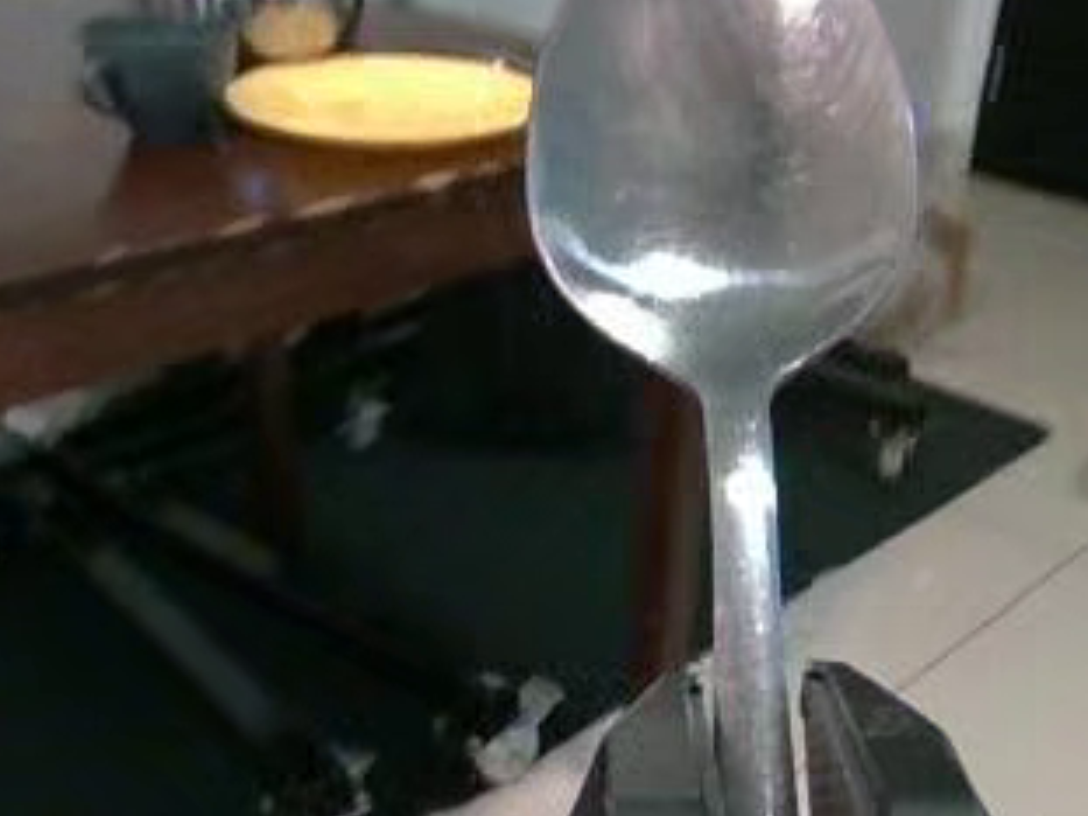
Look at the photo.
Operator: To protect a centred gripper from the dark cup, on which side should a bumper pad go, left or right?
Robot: Left
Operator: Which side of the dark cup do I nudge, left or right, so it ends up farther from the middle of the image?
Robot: Right
